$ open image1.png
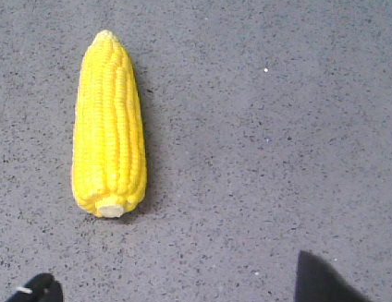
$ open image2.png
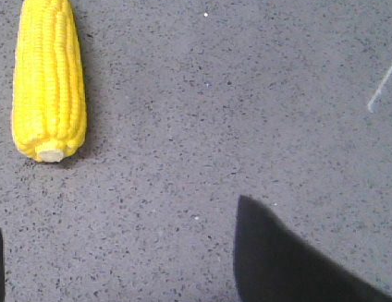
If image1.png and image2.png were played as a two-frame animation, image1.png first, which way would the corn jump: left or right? left
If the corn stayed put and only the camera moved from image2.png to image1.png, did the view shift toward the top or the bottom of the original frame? the top
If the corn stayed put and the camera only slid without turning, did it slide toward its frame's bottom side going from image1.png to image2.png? yes
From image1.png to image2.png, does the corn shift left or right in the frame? left
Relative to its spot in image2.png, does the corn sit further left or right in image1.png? right
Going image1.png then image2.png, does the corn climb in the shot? yes
